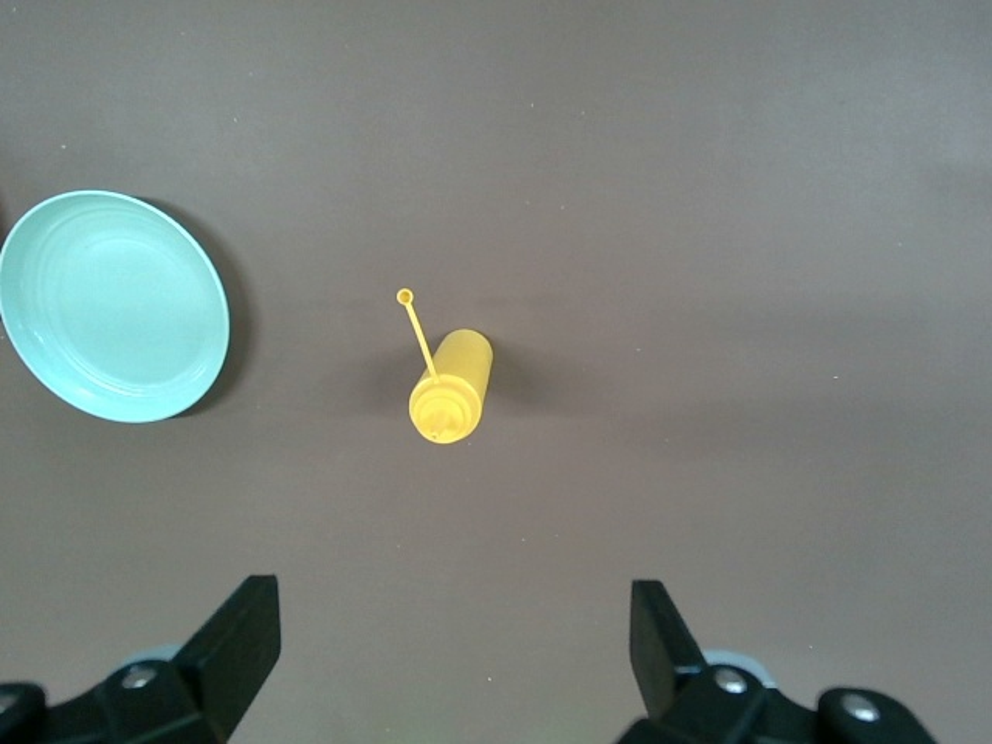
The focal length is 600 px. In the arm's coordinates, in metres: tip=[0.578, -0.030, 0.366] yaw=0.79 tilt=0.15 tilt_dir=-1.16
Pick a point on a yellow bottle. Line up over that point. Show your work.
Yellow bottle: pixel (450, 388)
Where the gripper would land: (506, 335)
Gap right in the image ≈ -0.030 m
Gap up in the image ≈ -0.006 m
Image right, in the arm's axes = (cos(yaw), sin(yaw)) = (cos(0.79), sin(0.79)) = (0.704, 0.710)
Image up, in the arm's axes = (-sin(yaw), cos(yaw)) = (-0.710, 0.704)
Move = gap right × image right + gap up × image up = -0.030 × (0.704, 0.710) + (-0.006) × (-0.710, 0.704) = (-0.017, -0.026) m
New position = tip + move = (0.578, -0.030) + (-0.017, -0.026) = (0.561, -0.056) m
Length of the move = √((-0.017)² + (-0.026)²) = 0.031 m
Already lined up (within 0.02 m)? 0.031 ≥ 0.02, so no
